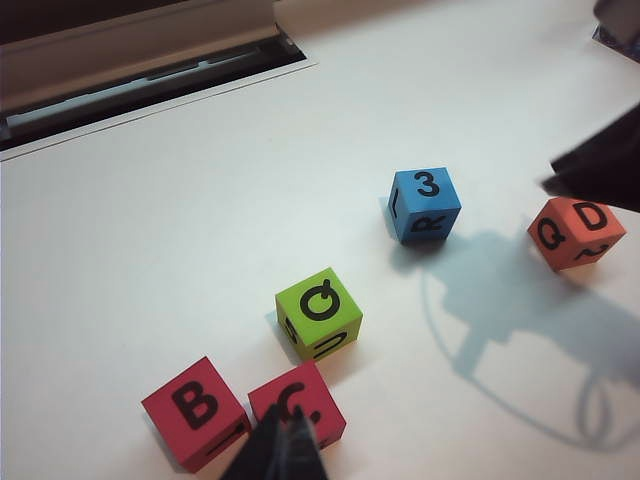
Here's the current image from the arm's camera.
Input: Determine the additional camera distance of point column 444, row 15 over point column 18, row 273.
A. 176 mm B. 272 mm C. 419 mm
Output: B. 272 mm
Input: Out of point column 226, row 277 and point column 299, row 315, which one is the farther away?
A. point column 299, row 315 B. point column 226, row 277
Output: B. point column 226, row 277
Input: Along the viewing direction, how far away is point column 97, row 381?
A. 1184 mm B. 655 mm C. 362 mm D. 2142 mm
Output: C. 362 mm
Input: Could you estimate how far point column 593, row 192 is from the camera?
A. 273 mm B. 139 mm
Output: A. 273 mm
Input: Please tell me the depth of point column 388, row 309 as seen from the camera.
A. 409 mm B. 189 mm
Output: A. 409 mm
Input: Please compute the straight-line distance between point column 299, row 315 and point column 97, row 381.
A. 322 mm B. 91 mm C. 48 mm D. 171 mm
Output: D. 171 mm
